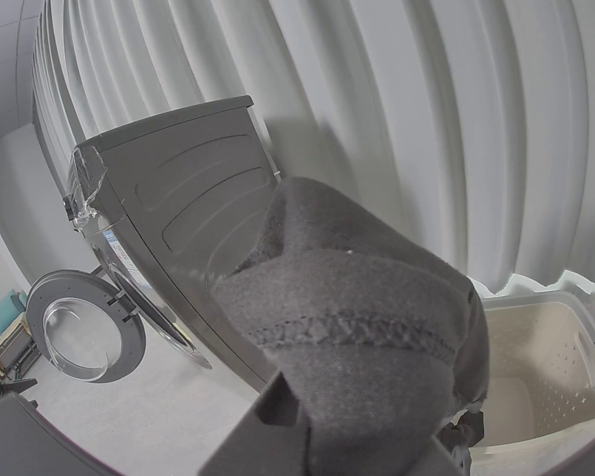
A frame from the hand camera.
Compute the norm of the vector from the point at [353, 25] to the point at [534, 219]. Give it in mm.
Approximately 787 mm
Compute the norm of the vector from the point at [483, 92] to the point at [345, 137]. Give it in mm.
Approximately 376 mm
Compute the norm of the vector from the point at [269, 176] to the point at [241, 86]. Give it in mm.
Approximately 398 mm
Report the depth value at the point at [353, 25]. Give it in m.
Approximately 0.451 m
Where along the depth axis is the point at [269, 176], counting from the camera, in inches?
Approximately 22.6 in
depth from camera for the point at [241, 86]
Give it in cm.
Approximately 68.5 cm
